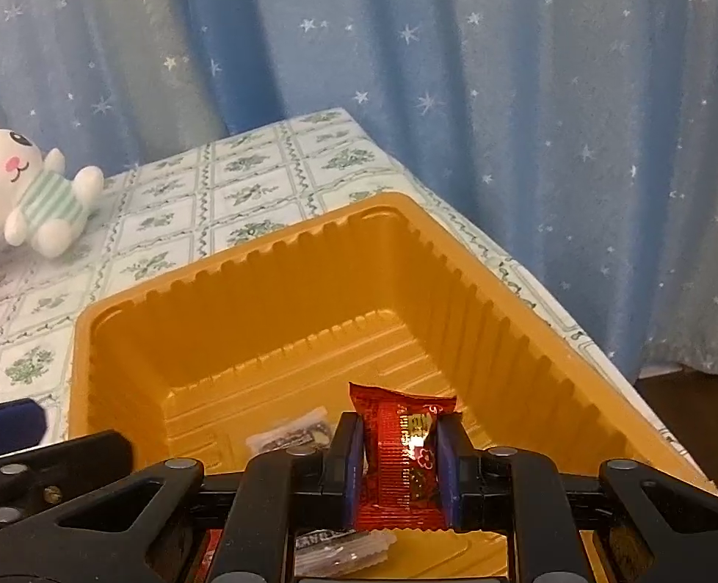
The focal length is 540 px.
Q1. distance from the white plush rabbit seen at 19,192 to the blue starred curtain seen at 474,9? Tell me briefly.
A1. Roughly 22.9 inches.

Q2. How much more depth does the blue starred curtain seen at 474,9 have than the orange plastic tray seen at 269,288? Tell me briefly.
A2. About 12.7 inches further away.

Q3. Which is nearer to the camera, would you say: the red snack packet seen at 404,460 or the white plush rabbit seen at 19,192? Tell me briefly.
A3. The closer one is the red snack packet.

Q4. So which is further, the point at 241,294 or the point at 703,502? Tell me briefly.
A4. The point at 241,294, by depth.

